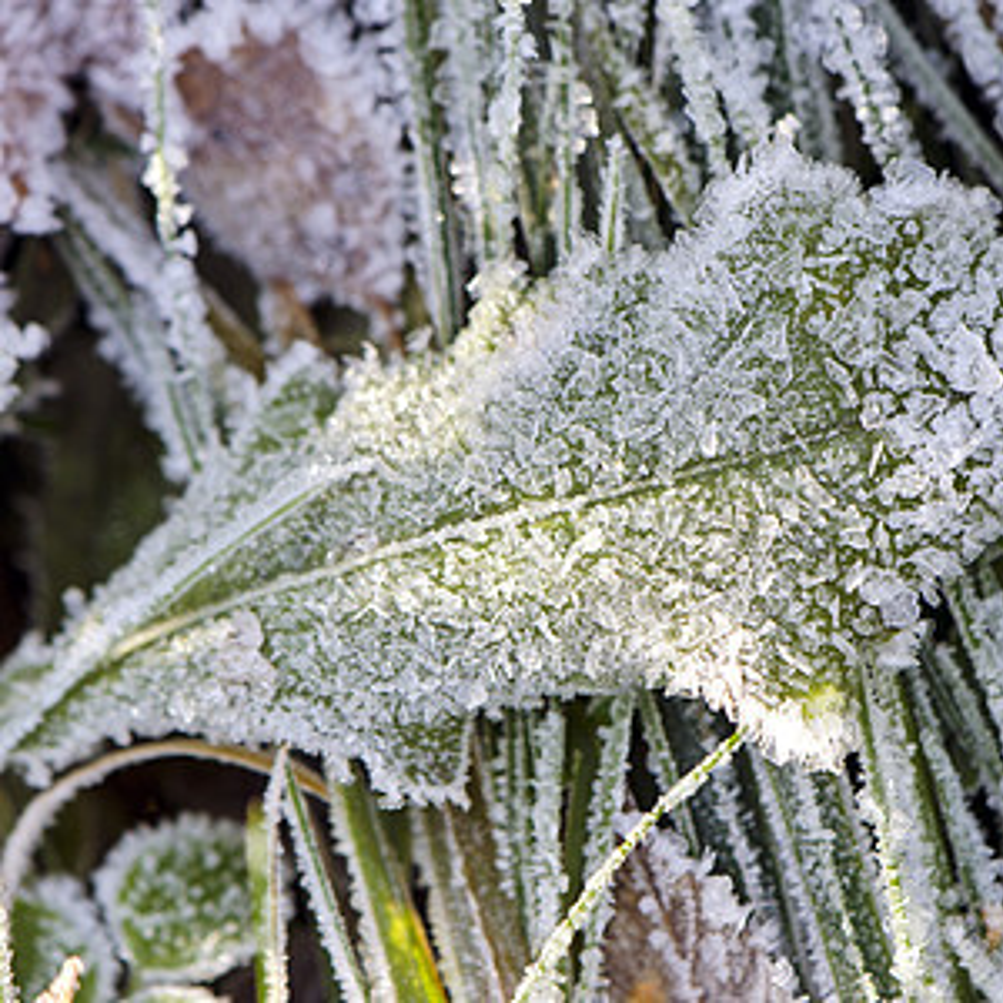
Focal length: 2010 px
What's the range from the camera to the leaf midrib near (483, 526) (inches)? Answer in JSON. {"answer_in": 5.8}
